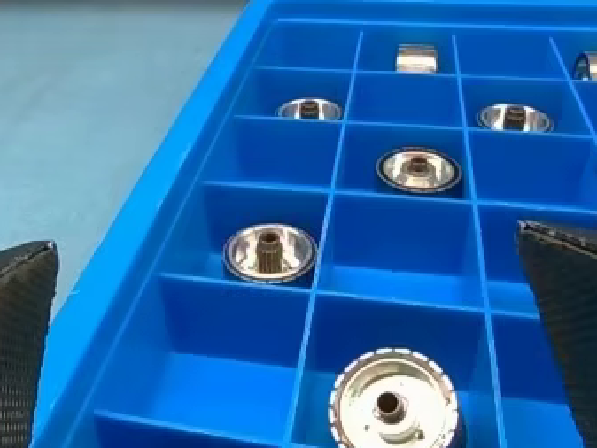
Could you tell me how far apart the spot at (339, 130) and the spot at (411, 190) really are?
Best guess: 47 mm.
distance from camera to the spot at (279, 335)?
Estimated at 230 mm.
Pick the nearer of the spot at (450, 355) and the spot at (418, 284).
The spot at (450, 355) is closest.
Which is the more faraway one, the spot at (222, 335) or the spot at (349, 41)?
The spot at (349, 41) is further away.
If I'm looking through this camera, how far away is the spot at (411, 190)?
The spot at (411, 190) sits about 281 mm away.
